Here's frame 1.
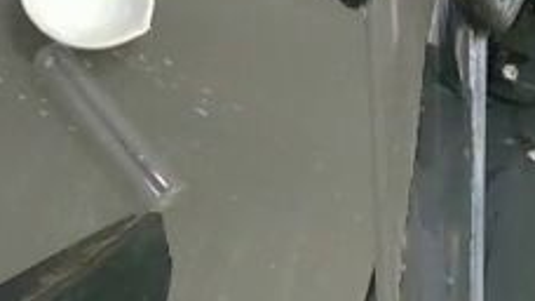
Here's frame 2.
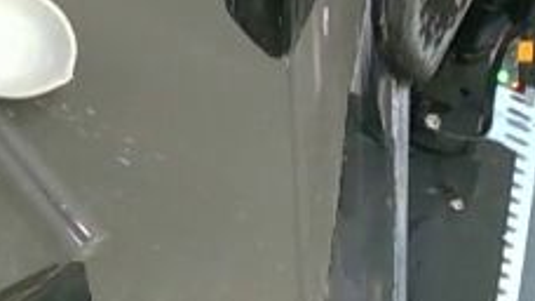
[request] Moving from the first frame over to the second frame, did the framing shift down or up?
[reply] up
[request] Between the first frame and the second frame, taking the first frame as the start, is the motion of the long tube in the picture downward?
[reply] yes
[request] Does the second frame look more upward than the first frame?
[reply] yes
